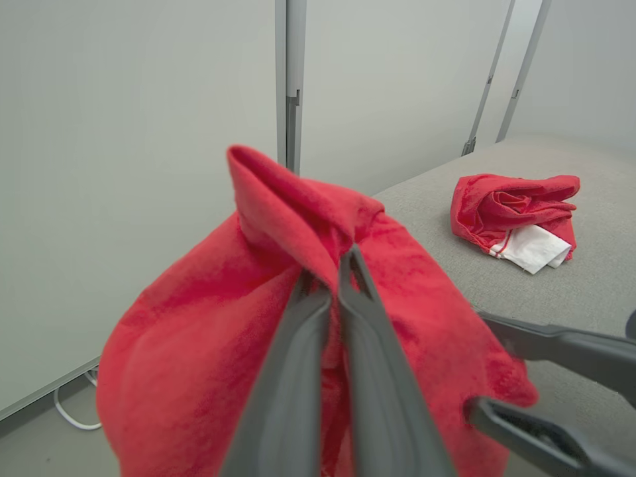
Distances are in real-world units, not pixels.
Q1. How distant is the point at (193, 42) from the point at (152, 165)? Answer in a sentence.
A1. Between the point at (152, 165) and the point at (193, 42), the distance is 8.2 inches.

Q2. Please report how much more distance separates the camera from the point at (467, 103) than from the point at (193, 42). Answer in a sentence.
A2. Depth-wise, the point at (467, 103) exceeds the point at (193, 42) by 31.2 inches.

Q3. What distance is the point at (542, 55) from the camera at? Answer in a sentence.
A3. The point at (542, 55) appears at a camera distance of 44.6 inches.

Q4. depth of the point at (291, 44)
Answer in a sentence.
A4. The point at (291, 44) appears at a camera distance of 24.7 inches.

